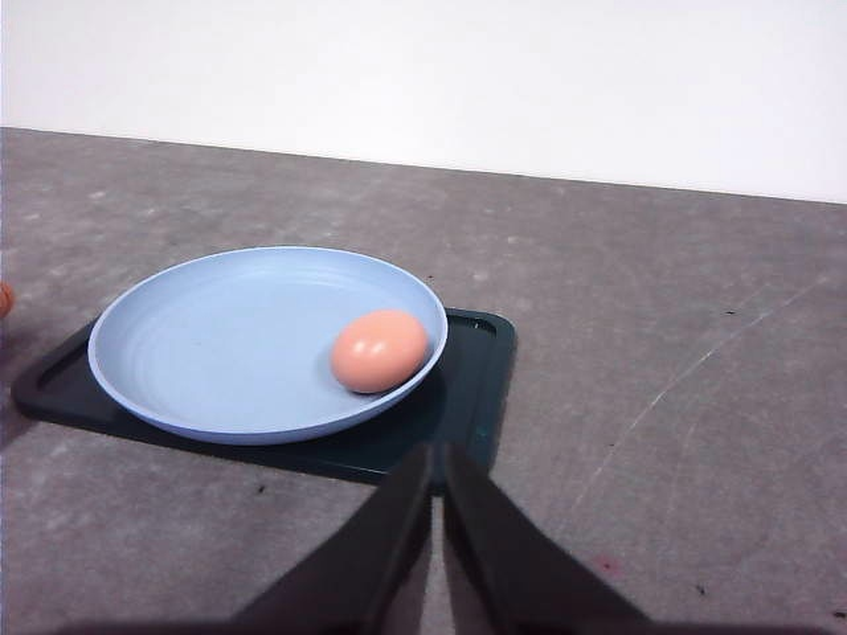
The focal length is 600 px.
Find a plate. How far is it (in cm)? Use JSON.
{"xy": [213, 349], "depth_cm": 36.5}
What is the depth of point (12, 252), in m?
0.49
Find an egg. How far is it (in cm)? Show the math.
Position in the image: (380, 349)
Endpoints: (332, 351), (426, 351)
Size in the image = 426 − 332 = 94 px
True size ≈ 5.1 cm
Distance = focal length × true size ÷ size in the image = 600 × 5.1 ÷ 94 = 32.6 cm
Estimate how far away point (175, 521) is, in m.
0.27
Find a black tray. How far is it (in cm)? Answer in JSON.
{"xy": [454, 406], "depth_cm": 33.5}
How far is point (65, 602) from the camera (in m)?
0.23
